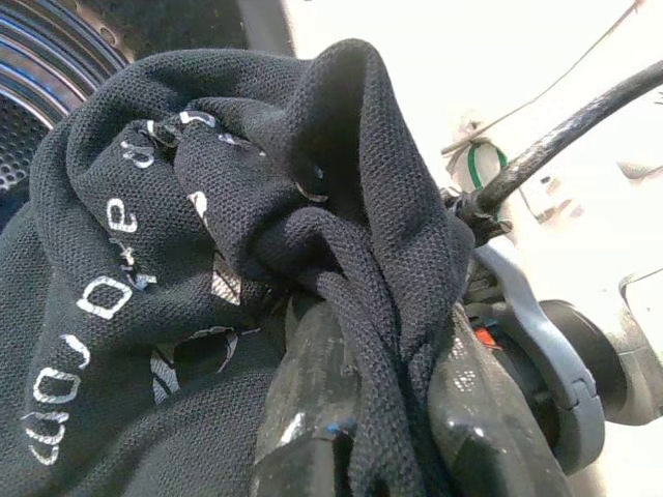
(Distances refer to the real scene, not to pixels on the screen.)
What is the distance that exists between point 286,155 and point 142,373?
0.178 ft

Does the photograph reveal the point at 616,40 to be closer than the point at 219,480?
No

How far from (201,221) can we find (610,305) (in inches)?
5.62

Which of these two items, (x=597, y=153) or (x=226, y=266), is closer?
(x=226, y=266)

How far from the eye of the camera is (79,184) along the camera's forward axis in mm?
76

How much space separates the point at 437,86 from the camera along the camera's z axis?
0.40 meters

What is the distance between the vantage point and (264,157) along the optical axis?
0.08 meters

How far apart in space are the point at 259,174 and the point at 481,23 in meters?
0.38

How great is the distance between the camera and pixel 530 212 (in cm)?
37.9

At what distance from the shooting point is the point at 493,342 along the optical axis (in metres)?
0.13

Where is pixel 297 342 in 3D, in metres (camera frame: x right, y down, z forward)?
(-0.007, 0.016, 0.072)

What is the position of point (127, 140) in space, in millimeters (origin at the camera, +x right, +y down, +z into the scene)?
(-40, -21, 79)

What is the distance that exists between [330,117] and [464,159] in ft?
1.17

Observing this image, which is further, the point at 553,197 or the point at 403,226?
the point at 553,197

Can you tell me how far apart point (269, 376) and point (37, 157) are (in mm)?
64

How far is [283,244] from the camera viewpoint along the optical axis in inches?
2.83

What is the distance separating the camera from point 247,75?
3.38 inches

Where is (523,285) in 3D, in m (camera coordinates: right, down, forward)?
(0.059, 0.011, 0.132)

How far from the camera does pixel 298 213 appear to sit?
7.2cm

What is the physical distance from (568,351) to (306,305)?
9.0 cm

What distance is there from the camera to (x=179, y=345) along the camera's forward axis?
87 mm
